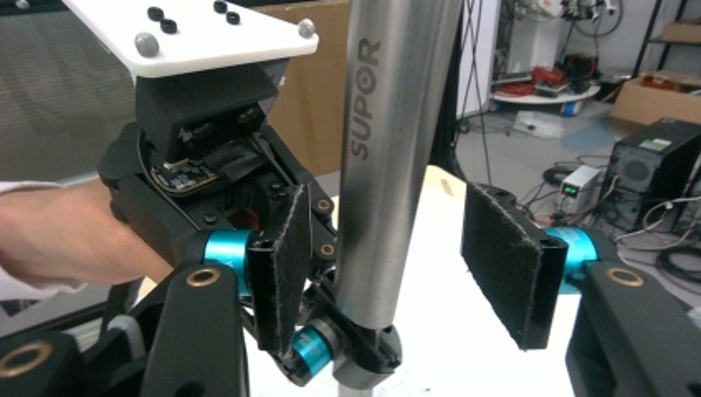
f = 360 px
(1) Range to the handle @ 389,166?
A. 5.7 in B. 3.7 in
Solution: B
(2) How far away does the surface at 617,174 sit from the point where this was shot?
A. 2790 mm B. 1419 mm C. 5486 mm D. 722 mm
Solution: B
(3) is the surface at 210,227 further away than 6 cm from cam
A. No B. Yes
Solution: B
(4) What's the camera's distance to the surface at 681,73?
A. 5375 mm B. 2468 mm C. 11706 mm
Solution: B
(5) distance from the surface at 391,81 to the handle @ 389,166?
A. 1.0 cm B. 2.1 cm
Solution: B
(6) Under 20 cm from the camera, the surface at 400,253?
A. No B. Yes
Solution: B
